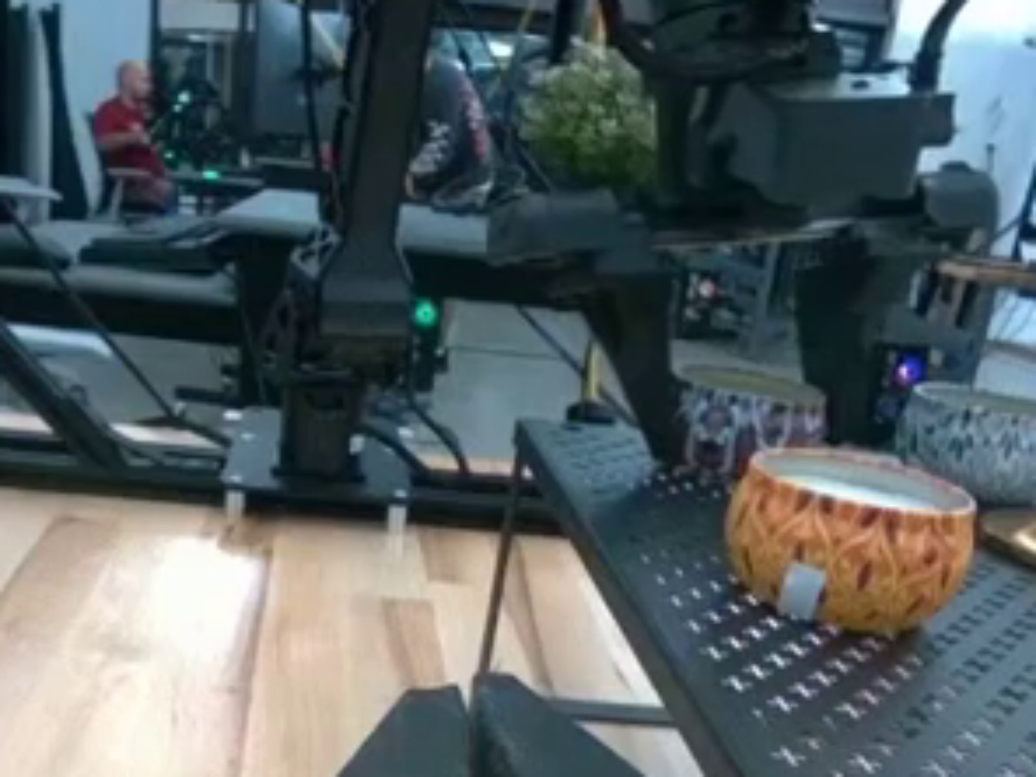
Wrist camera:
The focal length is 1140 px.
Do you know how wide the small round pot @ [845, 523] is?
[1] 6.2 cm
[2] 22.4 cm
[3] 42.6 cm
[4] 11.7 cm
[1] 6.2 cm
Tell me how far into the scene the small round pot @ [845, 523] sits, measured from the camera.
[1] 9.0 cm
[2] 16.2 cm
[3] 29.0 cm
[3] 29.0 cm
